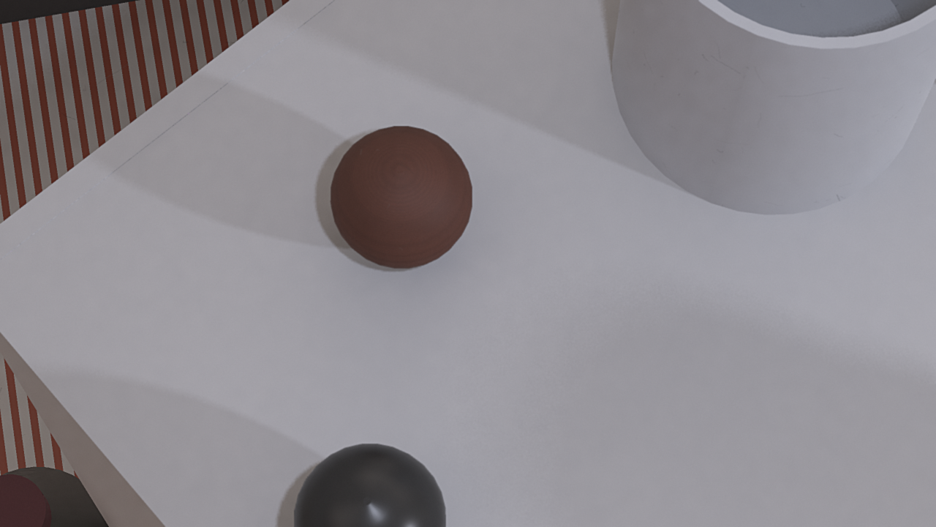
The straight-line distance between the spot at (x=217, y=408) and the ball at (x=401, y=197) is eight centimetres.
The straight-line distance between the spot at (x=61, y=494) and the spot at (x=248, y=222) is thirty-one centimetres.
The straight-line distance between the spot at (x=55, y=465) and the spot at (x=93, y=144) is seventeen centimetres.
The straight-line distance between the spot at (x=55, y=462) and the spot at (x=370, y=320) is forty-eight centimetres.
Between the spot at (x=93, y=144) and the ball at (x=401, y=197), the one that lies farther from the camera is the spot at (x=93, y=144).
